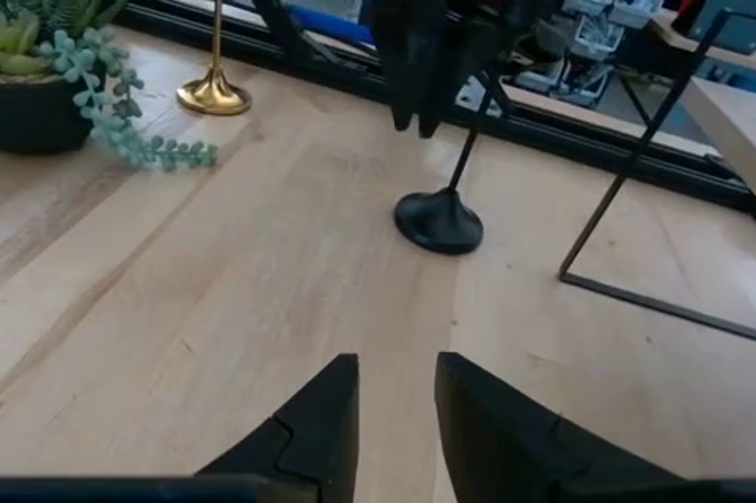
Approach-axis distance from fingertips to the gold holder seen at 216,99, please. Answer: 392 millimeters from the fingertips.
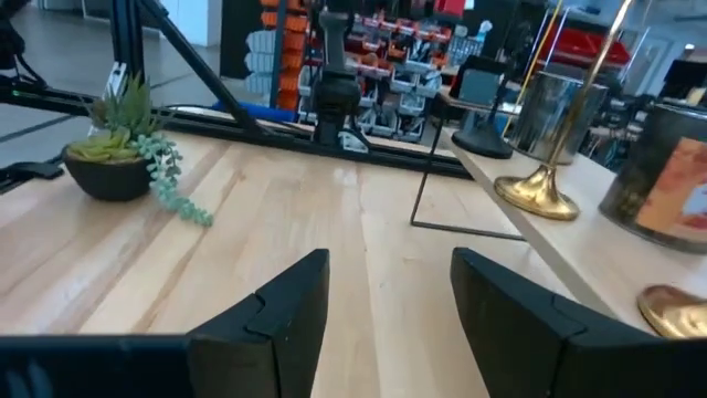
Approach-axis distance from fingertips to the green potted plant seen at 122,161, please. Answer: 301 millimeters from the fingertips.
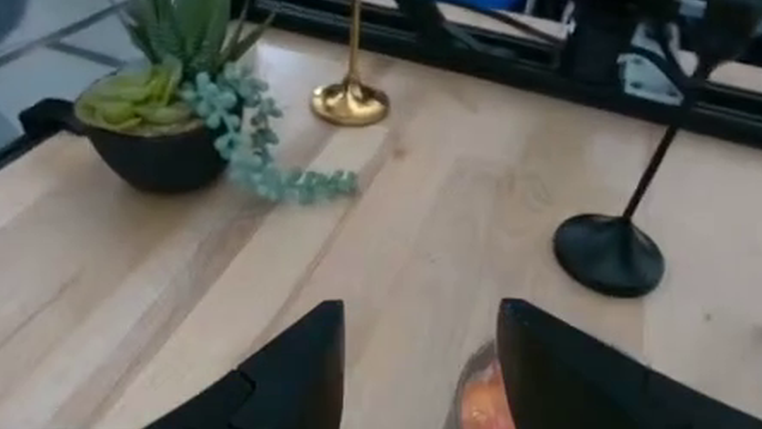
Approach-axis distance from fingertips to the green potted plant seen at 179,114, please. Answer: 234 millimeters from the fingertips.
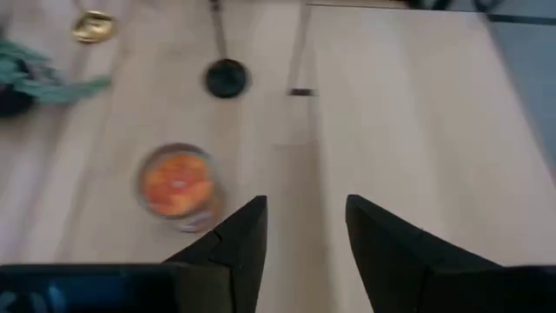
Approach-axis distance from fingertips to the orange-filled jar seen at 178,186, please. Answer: 150 millimeters from the fingertips.
